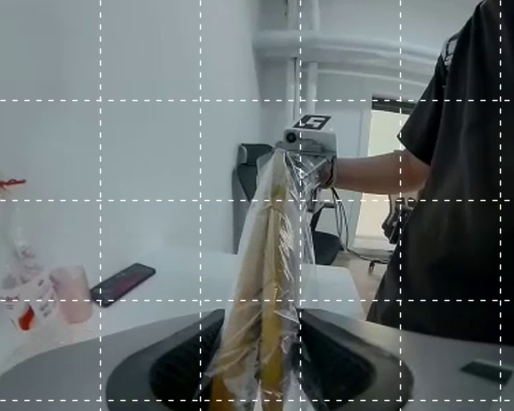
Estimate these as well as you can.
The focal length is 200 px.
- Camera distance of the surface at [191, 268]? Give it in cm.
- 53.7 centimetres
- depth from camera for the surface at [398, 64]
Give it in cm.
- 145.5 centimetres
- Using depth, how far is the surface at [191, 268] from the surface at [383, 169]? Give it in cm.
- 51.8 centimetres
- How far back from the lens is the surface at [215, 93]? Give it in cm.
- 95.2 centimetres
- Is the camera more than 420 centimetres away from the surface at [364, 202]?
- No
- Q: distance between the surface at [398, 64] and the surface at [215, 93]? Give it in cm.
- 174.3 centimetres
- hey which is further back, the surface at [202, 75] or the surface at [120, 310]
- The surface at [202, 75]
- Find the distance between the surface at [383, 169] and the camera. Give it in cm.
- 34.7 centimetres
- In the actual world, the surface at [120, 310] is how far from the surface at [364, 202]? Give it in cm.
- 259.5 centimetres
